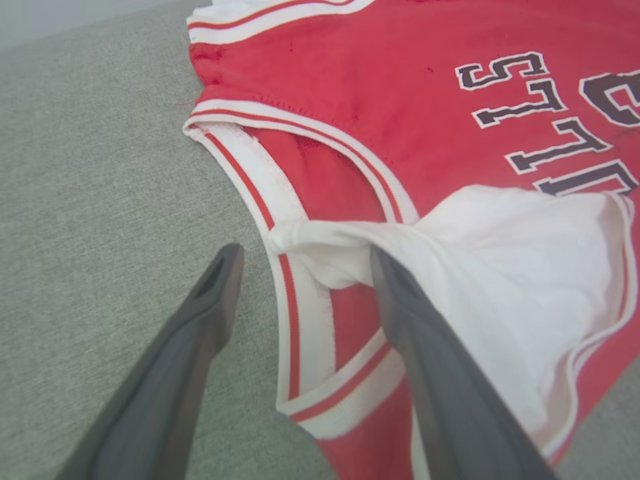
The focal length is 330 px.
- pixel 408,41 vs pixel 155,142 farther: Pixel 408,41
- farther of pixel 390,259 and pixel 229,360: Pixel 229,360
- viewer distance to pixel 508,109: 0.18 meters
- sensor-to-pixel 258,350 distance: 0.13 meters
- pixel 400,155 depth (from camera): 0.17 meters
